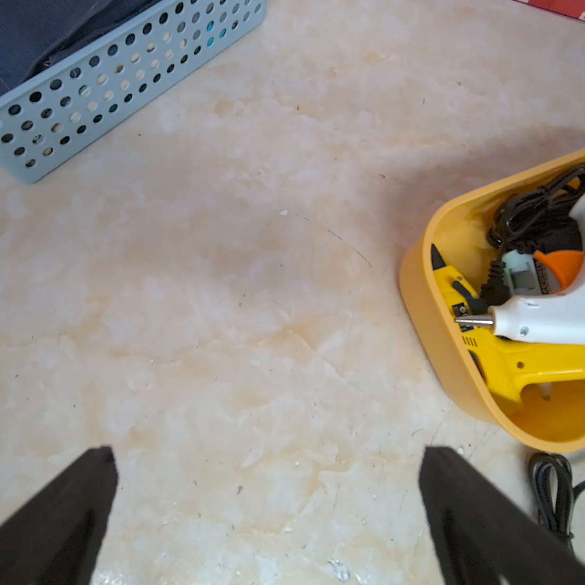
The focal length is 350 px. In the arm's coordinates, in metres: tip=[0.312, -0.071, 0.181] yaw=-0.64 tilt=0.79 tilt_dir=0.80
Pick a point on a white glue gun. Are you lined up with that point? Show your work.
White glue gun: pixel (584, 315)
Going straight down, the gripper lands at: (236, 416)
Gap right in the image ≈ 0.217 m
Gap up in the image ≈ 0.060 m
Image right, in the arm's axes = (cos(yaw), sin(yaw)) = (cos(-0.64), sin(-0.64)) = (0.802, -0.597)
Image up, in the arm's axes = (-sin(yaw), cos(yaw)) = (0.597, 0.802)
Move = gap right × image right + gap up × image up = 0.217 × (0.802, -0.597) + 0.060 × (0.597, 0.802) = (0.210, -0.081) m
New position = tip + move = (0.312, -0.071) + (0.210, -0.081) = (0.522, -0.152) m
Length of the move = √(0.210² + (-0.081)²) = 0.225 m
Lined up (within 0.02 m)? 0.225 ≥ 0.02, so no
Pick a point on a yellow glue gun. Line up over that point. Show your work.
Yellow glue gun: pixel (514, 365)
Going straight down, the gripper lands at: (236, 416)
Gap right in the image ≈ 0.188 m
Gap up in the image ≈ 0.033 m
Image right, in the arm's axes = (cos(yaw), sin(yaw)) = (cos(-0.64), sin(-0.64)) = (0.802, -0.597)
Image up, in the arm's axes = (-sin(yaw), cos(yaw)) = (0.597, 0.802)
Move = gap right × image right + gap up × image up = 0.188 × (0.802, -0.597) + 0.033 × (0.597, 0.802) = (0.170, -0.086) m
New position = tip + move = (0.312, -0.071) + (0.170, -0.086) = (0.482, -0.157) m
Length of the move = √(0.170² + (-0.086)²) = 0.191 m
Lined up to begin with (within 0.02 m)? 0.191 ≥ 0.02, so no
